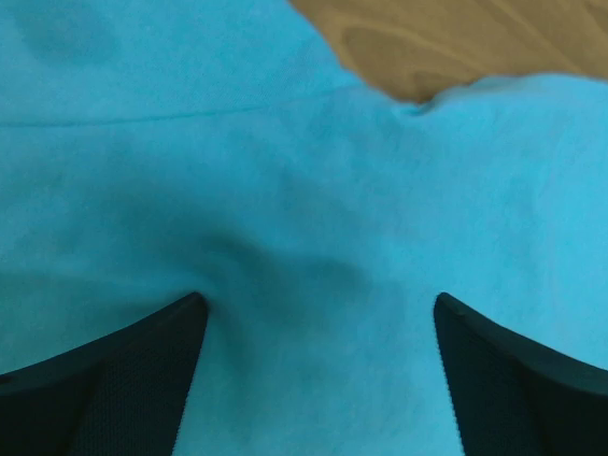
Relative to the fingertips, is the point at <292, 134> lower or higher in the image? higher
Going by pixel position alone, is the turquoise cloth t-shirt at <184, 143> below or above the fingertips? above
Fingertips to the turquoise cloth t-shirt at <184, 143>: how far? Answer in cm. 7.1 cm
